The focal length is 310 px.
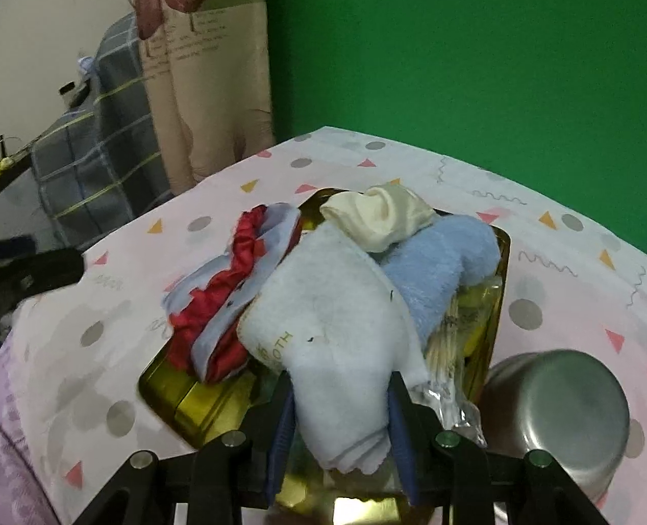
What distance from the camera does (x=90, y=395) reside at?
7.84 inches

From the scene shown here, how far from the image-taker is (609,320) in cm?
18.9

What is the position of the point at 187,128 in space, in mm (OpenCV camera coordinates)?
(-233, -233, 468)

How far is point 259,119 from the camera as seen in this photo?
59.9cm

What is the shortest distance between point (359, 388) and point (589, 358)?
0.156 meters

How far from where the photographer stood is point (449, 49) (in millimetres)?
339

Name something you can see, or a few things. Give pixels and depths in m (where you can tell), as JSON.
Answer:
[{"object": "red ruffled band", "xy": [242, 269]}, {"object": "gold rectangular metal tray", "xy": [496, 310], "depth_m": 0.164}, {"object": "folded white terry washcloth", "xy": [330, 321], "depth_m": 0.116}]

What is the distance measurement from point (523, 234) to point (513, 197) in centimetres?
7.8

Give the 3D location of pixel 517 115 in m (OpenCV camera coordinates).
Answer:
(0.246, -0.200, 0.320)

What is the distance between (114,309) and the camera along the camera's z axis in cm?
27.2

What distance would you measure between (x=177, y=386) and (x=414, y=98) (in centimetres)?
48.1

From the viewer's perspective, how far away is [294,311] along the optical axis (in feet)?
0.396

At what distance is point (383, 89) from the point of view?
460mm

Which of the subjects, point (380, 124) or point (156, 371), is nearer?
point (156, 371)

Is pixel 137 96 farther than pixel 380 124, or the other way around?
pixel 137 96

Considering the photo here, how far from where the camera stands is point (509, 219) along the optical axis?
0.994ft

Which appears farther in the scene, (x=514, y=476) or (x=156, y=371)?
(x=156, y=371)

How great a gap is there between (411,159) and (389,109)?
0.116 metres
